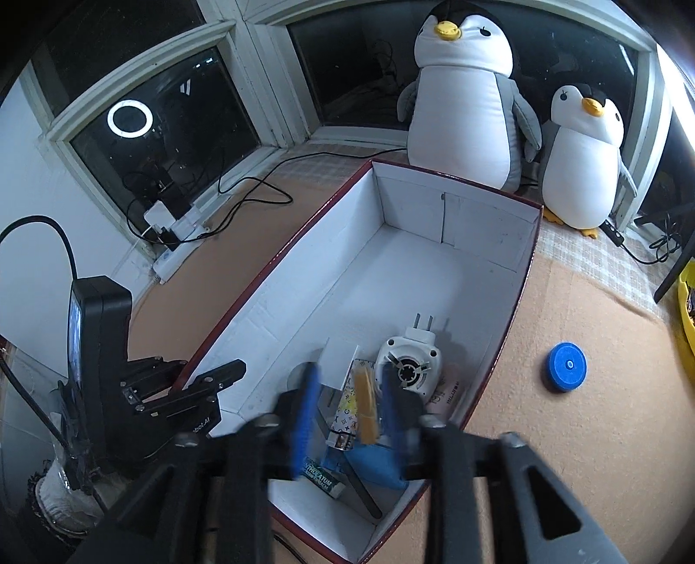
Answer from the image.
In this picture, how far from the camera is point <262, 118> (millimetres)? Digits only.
498
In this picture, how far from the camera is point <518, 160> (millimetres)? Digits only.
281
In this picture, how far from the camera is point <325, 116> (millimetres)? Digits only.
538
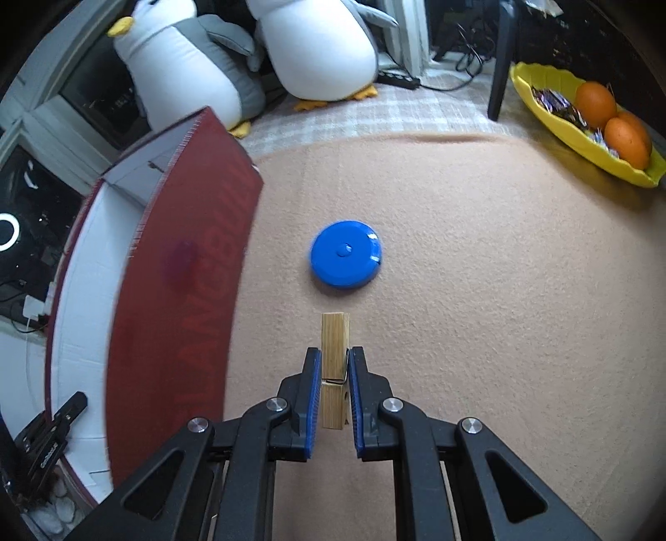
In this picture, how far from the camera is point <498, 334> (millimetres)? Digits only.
143
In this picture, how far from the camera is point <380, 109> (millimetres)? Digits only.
238
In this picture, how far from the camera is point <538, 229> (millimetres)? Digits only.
155
